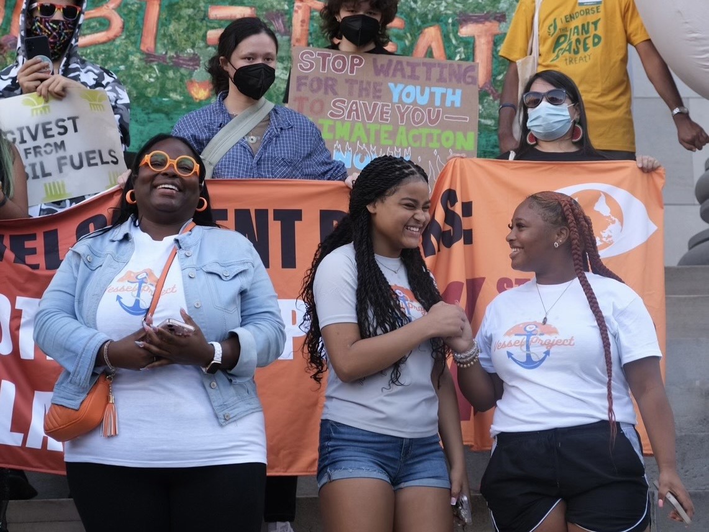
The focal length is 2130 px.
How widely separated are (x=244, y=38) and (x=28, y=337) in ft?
6.56

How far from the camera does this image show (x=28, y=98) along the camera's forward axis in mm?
10578

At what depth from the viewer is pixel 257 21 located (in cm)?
1102

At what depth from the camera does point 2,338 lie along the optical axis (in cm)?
992

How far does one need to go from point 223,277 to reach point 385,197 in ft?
3.54

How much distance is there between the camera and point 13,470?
33.2ft

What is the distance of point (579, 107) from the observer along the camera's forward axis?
35.9 feet

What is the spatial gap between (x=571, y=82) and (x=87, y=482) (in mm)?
5182

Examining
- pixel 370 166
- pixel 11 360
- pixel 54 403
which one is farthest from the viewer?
pixel 11 360

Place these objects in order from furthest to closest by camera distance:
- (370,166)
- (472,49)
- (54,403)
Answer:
1. (472,49)
2. (370,166)
3. (54,403)

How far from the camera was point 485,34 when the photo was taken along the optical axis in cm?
1742

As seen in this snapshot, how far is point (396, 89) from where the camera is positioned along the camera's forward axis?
13125 mm

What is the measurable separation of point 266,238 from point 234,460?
3720 millimetres

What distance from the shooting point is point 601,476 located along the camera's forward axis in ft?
23.6

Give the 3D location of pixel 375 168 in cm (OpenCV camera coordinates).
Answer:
(8, -37, 812)

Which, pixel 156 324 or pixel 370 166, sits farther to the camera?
pixel 370 166

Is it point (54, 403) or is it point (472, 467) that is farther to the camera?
point (472, 467)

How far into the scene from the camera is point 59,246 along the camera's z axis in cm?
1015

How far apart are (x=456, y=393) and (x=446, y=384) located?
0.79 m

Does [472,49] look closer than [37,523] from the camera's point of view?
No

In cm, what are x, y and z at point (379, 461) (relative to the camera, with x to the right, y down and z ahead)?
(9, 66, 719)

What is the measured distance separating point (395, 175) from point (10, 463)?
105 inches

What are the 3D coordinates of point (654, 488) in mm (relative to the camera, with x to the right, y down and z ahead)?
(1468, 1087, 10398)
